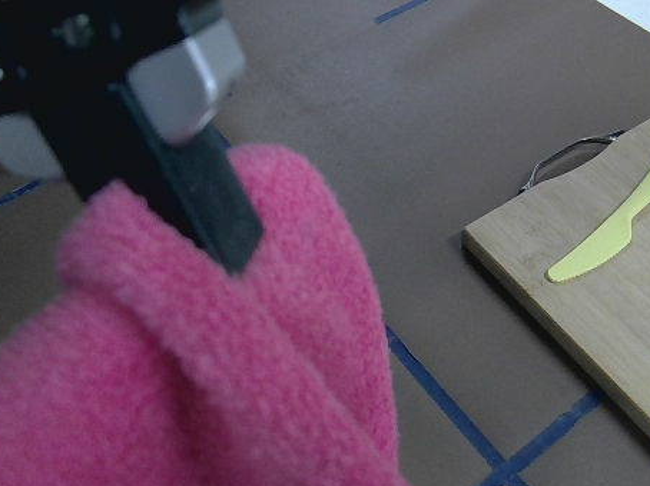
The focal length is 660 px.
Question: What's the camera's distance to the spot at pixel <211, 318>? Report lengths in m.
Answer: roughly 0.104 metres

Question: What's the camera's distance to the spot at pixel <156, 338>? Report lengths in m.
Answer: roughly 0.104 metres

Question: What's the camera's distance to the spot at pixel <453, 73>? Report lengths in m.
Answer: roughly 0.611 metres

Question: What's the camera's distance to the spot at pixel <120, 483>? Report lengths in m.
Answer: roughly 0.101 metres

